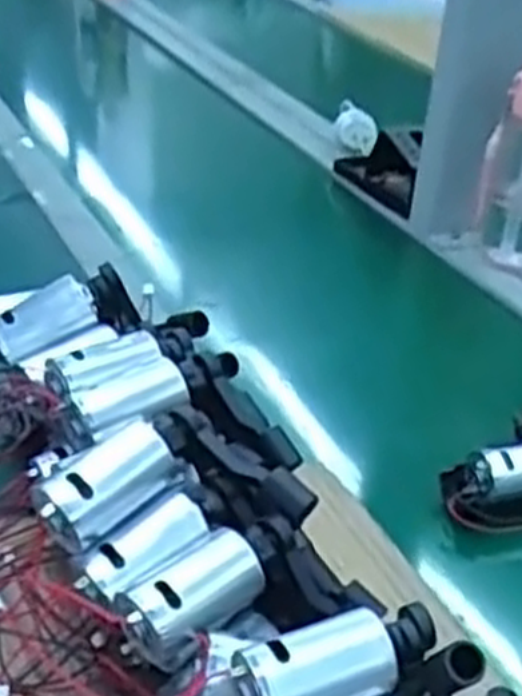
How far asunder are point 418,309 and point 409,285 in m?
0.03

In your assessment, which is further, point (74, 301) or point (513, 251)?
point (513, 251)

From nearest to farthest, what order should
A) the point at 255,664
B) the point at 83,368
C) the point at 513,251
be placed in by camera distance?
the point at 255,664 < the point at 83,368 < the point at 513,251

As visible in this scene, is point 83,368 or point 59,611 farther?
point 83,368

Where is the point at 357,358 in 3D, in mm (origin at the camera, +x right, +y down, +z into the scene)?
(106, 12, 1150)

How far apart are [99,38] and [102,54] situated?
8.4 centimetres

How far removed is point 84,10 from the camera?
6.955ft

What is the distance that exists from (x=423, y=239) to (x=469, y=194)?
0.07 metres

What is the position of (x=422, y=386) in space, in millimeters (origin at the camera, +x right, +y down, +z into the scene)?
(171, 41, 1107)

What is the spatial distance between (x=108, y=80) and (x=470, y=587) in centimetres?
156.0

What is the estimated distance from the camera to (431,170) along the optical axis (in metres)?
1.04

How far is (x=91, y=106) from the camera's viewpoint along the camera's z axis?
2.35 metres

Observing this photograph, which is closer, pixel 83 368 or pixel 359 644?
pixel 359 644

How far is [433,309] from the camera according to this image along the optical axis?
1091mm

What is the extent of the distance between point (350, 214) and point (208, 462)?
79.2 cm

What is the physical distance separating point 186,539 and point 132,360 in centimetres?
12.8

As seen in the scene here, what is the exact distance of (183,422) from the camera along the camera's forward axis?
48.7cm

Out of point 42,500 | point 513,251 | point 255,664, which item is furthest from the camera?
point 513,251

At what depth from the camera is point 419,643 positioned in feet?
1.35

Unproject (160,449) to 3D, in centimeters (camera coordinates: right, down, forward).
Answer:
(-4.6, 4.7, 48.0)

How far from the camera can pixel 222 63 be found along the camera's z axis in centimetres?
169.9

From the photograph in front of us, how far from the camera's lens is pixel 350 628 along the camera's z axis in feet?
1.33

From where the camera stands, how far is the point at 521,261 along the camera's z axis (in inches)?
39.31
